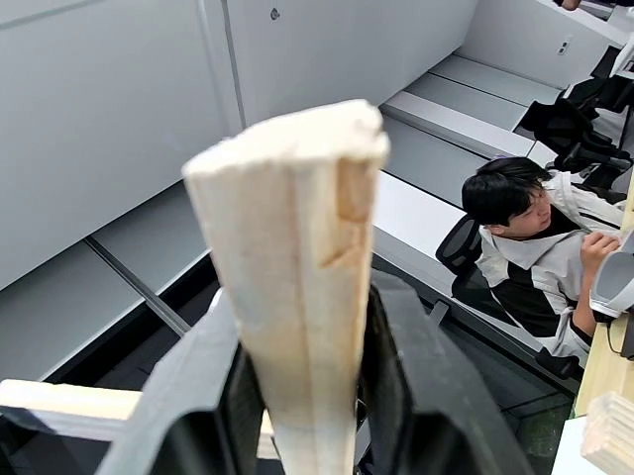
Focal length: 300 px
Compare the depth of the spot at pixel (616, 388) and the spot at pixel (28, 16). Which is farther?

The spot at pixel (28, 16).

How far from the spot at pixel (616, 388) is the spot at pixel (28, 16)?

217.2 centimeters.

How far is the spot at pixel (534, 229) to the spot at pixel (46, 72)?

204.4 centimeters.

Determine whether the spot at pixel (519, 209) or the spot at pixel (562, 452) is closer to the camera.

The spot at pixel (562, 452).

